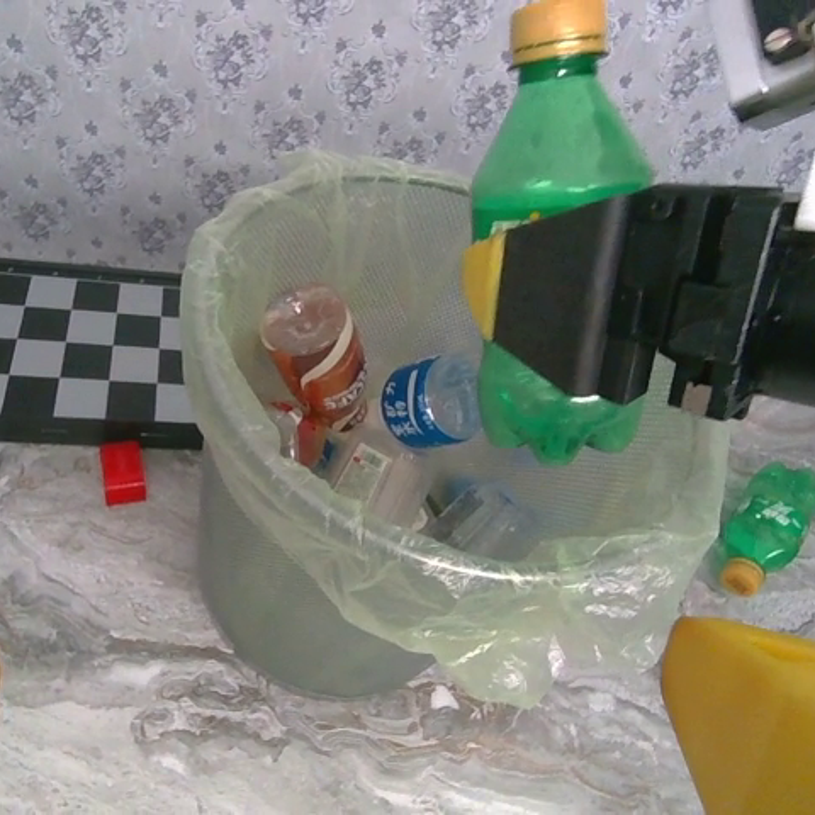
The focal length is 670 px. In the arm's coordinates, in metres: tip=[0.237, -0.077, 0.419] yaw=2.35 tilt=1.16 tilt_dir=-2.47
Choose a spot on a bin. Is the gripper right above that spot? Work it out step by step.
Bin: at (333, 598)
Spot straight below the gripper: below the image
Error right in the image: about 0.045 m
Error up in the image: about 0.090 m
Image right, in the arm's axes = (cos(yaw), sin(yaw)) = (cos(2.35), sin(2.35)) = (-0.703, 0.711)
Image up, in the arm's axes = (-sin(yaw), cos(yaw)) = (-0.711, -0.703)
Move = error right * image right + error up * image up = 0.045 * (-0.703, 0.711) + 0.090 * (-0.711, -0.703) = (-0.096, -0.031) m
Target = tip + move = (0.237, -0.077) + (-0.096, -0.031) = (0.141, -0.108) m
Distance to move = sqrt((-0.096)^2 + (-0.031)^2) = 0.101 m
Lined up (within 0.02 m)? 0.101 >= 0.02, so no
